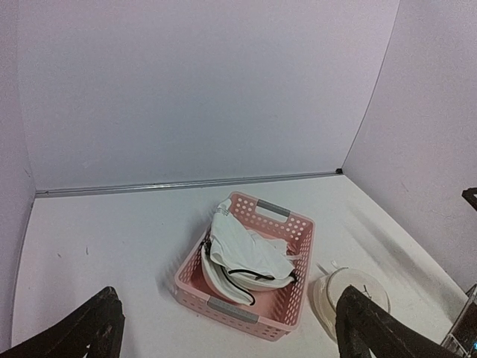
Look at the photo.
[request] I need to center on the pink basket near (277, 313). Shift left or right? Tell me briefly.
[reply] Measured against the claw, the pink basket near (277, 313) lies right.
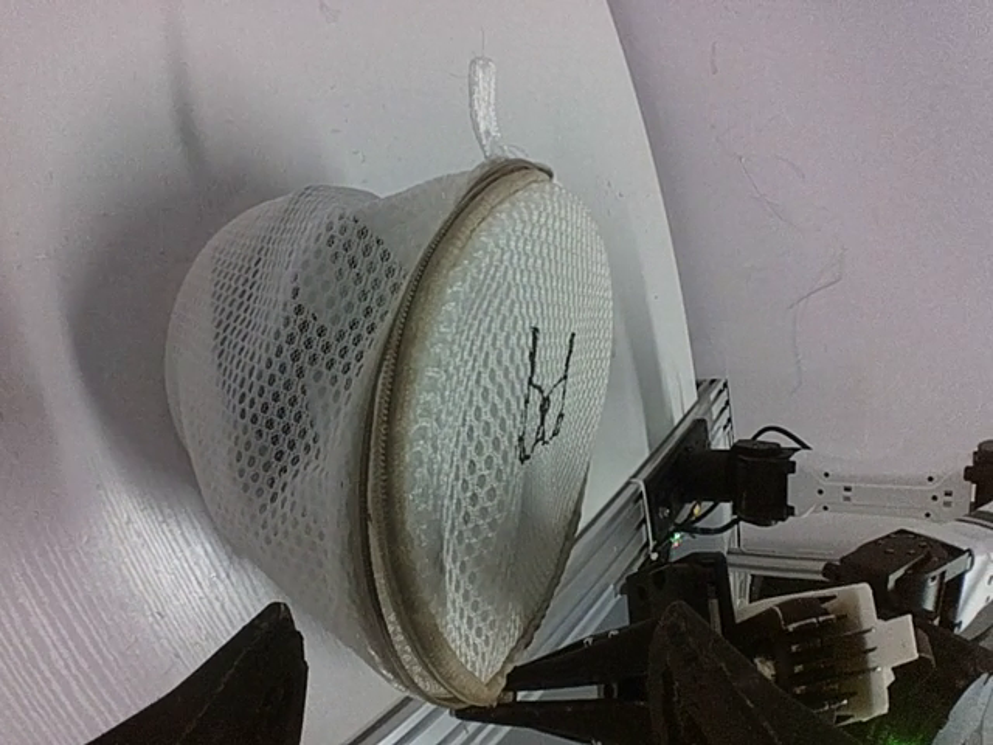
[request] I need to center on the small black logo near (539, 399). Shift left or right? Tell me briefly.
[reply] Measured against the claw, the small black logo near (539, 399) lies right.
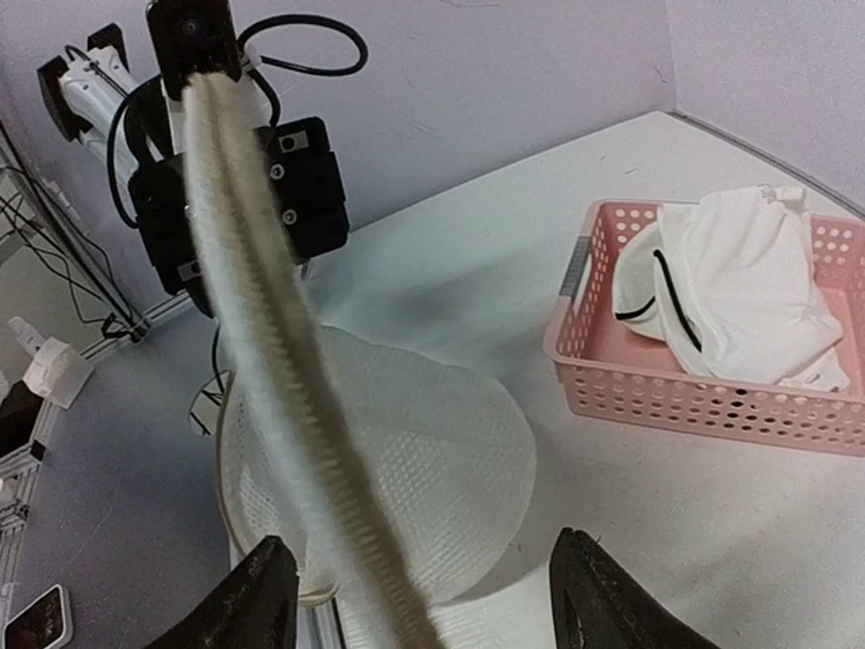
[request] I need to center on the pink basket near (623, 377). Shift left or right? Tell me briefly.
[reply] Measured against the claw, the pink basket near (623, 377) lies right.
